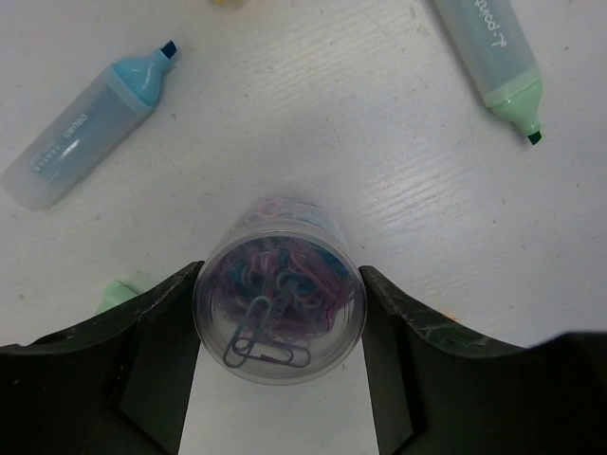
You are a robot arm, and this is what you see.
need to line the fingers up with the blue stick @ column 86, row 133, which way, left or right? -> left
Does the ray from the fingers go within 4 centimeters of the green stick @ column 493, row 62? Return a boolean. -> false
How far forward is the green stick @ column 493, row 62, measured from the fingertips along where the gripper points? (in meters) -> 0.068
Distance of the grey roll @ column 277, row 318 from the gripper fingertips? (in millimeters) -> 19
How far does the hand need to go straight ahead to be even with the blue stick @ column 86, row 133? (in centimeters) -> 5.3
